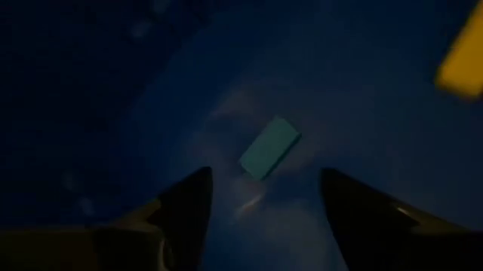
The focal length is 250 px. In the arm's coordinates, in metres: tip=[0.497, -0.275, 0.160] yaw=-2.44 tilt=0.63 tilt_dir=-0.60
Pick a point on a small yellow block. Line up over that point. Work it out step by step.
Small yellow block: at (460, 72)
Going straight down, the gripper lands at: (280, 188)
Error right in the picture ~ 0.145 m
Error up in the picture ~ 0.087 m
Picture right, in the arm's axes = (cos(yaw), sin(yaw)) = (cos(-2.44), sin(-2.44)) = (-0.764, -0.645)
Picture up, in the arm's axes = (-sin(yaw), cos(yaw)) = (0.645, -0.764)
Move = error right * picture right + error up * picture up = 0.145 * (-0.764, -0.645) + 0.087 * (0.645, -0.764) = (-0.055, -0.160) m
New position = tip + move = (0.497, -0.275) + (-0.055, -0.160) = (0.442, -0.435) m
Distance to move = sqrt((-0.055)**2 + (-0.160)**2) = 0.169 m
Lined up already (within 0.02 m)? 0.169 >= 0.02, so no
